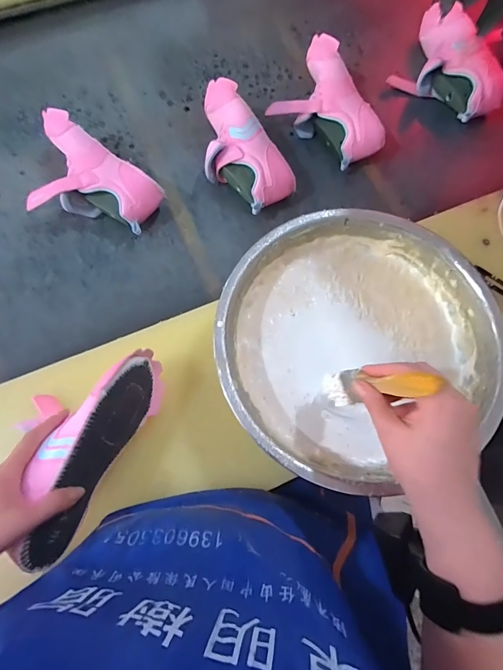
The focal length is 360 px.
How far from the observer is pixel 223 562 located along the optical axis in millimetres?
287

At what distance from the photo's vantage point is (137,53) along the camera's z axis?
729 millimetres

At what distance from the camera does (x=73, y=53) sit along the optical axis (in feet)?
2.39

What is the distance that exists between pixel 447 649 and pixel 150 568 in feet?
0.75

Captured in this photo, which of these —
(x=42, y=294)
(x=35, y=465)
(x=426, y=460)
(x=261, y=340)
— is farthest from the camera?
(x=42, y=294)

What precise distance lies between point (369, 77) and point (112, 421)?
2.720 feet

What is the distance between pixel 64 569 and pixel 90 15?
101.0 cm

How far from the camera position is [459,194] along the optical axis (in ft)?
2.11

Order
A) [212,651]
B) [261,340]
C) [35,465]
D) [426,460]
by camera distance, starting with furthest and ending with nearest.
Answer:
[261,340]
[35,465]
[426,460]
[212,651]

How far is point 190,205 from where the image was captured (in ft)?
2.07

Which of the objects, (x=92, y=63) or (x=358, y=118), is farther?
(x=92, y=63)

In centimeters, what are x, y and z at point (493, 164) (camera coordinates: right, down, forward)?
(45.1, -31.9, 66.9)

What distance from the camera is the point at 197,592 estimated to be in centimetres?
26.0

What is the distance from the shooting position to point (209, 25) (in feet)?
2.49

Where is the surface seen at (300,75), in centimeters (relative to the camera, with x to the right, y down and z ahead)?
(10.0, -53.2, 73.5)

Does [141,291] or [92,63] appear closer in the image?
[141,291]

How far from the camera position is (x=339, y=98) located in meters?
0.63

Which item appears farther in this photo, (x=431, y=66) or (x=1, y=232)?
(x=431, y=66)

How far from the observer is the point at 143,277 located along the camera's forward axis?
23.06 inches

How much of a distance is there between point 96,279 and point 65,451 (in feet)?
0.99

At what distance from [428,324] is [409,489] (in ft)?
0.87

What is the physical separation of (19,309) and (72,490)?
13.06 inches

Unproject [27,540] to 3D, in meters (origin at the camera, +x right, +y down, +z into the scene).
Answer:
(-0.214, 0.197, 0.343)
